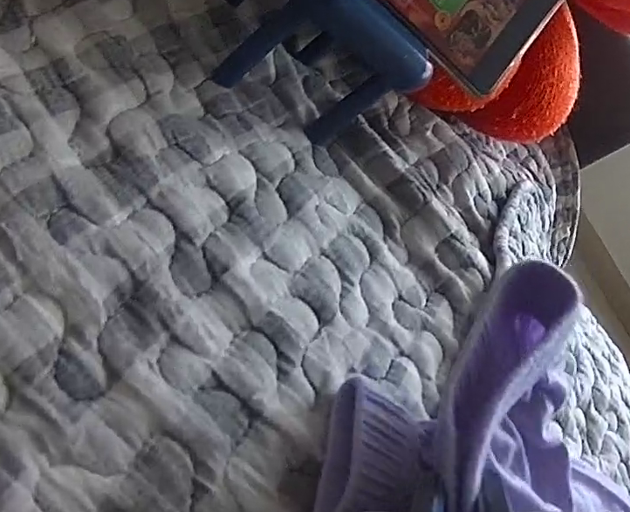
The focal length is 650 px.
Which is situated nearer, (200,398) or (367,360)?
(200,398)

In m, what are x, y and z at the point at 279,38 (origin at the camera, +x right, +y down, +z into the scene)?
(-0.015, -0.079, 0.229)

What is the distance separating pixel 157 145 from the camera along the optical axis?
198 millimetres

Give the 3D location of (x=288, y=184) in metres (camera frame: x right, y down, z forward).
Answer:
(-0.010, -0.026, 0.238)

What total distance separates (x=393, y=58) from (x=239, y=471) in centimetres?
15.9

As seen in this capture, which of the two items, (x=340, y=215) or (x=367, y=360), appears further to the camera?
(x=340, y=215)

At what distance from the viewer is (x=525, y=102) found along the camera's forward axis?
0.370 meters

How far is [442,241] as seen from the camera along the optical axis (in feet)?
0.937

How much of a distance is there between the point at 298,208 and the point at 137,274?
0.262 feet

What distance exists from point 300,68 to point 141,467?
19.1cm

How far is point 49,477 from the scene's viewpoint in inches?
4.88

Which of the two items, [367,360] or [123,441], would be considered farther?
[367,360]

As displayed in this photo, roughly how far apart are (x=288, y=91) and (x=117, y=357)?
15.1 centimetres

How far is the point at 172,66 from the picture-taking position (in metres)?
0.220

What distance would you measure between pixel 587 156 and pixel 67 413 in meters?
0.574

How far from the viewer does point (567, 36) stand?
1.272 ft

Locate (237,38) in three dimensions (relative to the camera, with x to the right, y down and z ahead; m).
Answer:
(-0.033, -0.086, 0.249)

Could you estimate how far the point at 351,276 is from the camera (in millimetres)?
236

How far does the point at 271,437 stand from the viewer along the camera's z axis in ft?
0.562

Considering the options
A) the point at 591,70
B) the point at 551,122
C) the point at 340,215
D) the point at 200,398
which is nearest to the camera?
the point at 200,398

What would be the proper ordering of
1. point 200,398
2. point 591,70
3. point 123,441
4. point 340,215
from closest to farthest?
point 123,441 < point 200,398 < point 340,215 < point 591,70

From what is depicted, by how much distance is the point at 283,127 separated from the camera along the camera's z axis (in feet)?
0.851

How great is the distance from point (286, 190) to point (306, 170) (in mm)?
20
